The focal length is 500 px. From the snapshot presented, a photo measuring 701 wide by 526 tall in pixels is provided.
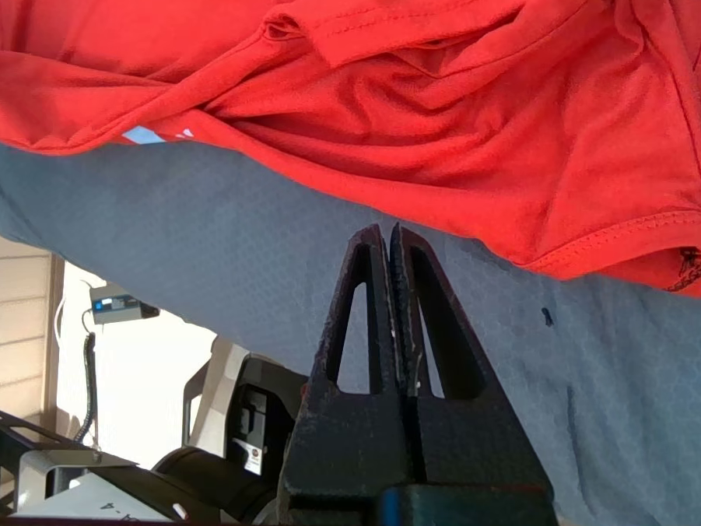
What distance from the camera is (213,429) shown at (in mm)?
854

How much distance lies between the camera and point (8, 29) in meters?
0.426

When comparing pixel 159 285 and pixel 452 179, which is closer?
pixel 452 179

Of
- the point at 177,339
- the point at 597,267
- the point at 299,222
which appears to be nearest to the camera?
the point at 597,267

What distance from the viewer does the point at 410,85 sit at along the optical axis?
0.243 metres

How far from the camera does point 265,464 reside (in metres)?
0.851

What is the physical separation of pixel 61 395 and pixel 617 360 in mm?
1763

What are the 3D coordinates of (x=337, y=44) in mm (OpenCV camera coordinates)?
(-6, -101, 230)

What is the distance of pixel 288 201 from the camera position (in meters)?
0.310

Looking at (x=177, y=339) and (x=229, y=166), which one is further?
(x=177, y=339)

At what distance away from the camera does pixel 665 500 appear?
0.220 m

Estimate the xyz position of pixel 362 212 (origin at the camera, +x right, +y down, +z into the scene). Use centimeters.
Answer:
(0.6, -2.8, 28.2)

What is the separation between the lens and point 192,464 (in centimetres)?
60.1

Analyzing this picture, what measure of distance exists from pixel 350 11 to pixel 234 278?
0.631 feet

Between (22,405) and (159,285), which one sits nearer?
(159,285)

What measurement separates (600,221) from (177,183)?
0.930ft

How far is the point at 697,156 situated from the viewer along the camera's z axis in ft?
0.608

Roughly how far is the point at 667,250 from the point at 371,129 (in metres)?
0.145

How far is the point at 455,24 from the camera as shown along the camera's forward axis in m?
0.221

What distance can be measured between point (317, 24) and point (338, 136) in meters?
0.059

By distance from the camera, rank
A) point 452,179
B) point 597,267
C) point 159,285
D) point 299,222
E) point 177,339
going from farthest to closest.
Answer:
point 177,339, point 159,285, point 299,222, point 452,179, point 597,267

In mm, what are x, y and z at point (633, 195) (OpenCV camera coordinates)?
(106, -25, 188)

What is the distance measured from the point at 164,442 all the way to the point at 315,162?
130.3 centimetres
